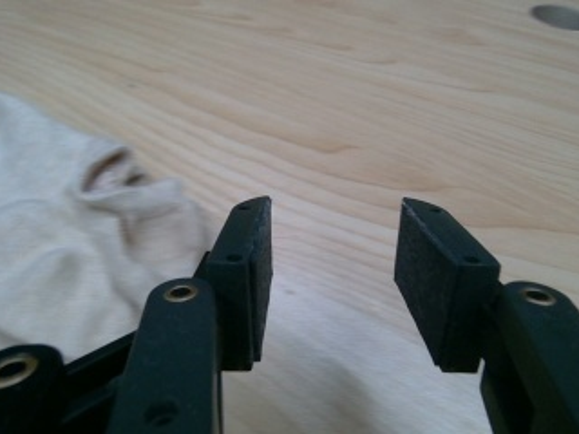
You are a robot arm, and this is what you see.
Pixel 120,216 vs pixel 480,91: is the first one farther from the camera?
Answer:
No
What's the distance to pixel 236,29 from the camera position (metres)? Just the number.
Answer:
0.288
From where the camera is, is pixel 324,49 the more distant one compared to pixel 265,357?
Answer:
Yes
From the camera, how far is pixel 94,71 (metres)? Just the number.
Answer:
0.248
How far does the camera sit from pixel 321,51 (metres)? Just the number.
Answer:
0.269
